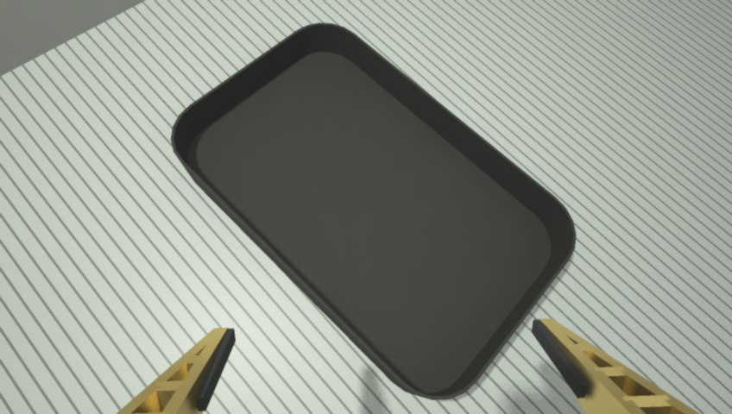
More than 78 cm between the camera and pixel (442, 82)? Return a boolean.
False

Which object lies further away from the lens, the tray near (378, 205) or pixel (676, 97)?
pixel (676, 97)

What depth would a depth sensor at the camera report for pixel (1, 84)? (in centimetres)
37.0

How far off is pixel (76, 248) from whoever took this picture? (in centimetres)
32.4

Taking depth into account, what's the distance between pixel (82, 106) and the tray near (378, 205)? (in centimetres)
27.7

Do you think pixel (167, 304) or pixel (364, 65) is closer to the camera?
pixel (167, 304)

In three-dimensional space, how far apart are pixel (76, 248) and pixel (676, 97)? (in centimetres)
58.1

